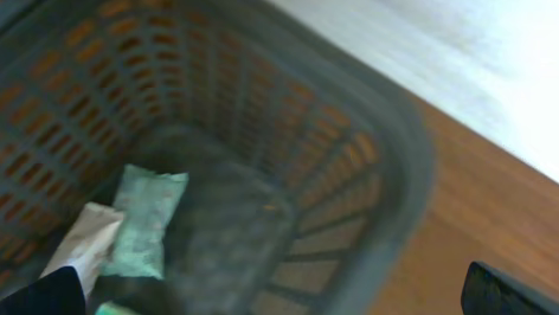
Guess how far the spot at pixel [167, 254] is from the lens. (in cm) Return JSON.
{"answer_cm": 44.8}
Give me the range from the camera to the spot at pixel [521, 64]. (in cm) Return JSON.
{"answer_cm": 45.7}
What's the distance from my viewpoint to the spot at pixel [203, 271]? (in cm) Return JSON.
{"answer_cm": 44.6}
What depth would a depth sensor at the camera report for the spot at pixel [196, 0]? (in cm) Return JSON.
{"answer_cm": 29.4}
